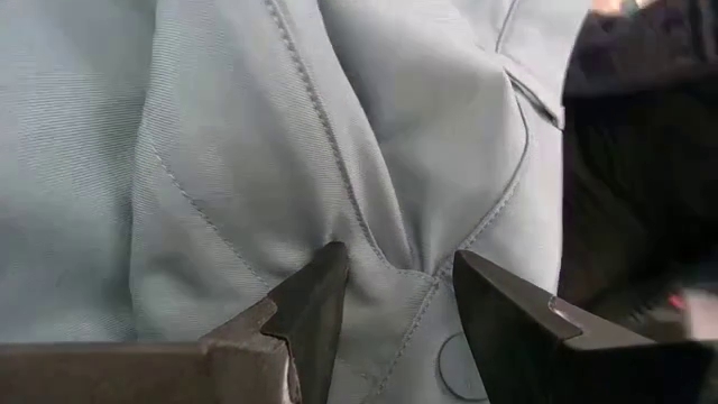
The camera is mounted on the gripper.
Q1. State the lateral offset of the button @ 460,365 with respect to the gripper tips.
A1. Right by 19 mm.

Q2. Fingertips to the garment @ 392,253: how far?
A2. Approx. 6 mm.

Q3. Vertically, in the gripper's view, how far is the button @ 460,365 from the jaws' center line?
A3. Down by 26 mm.

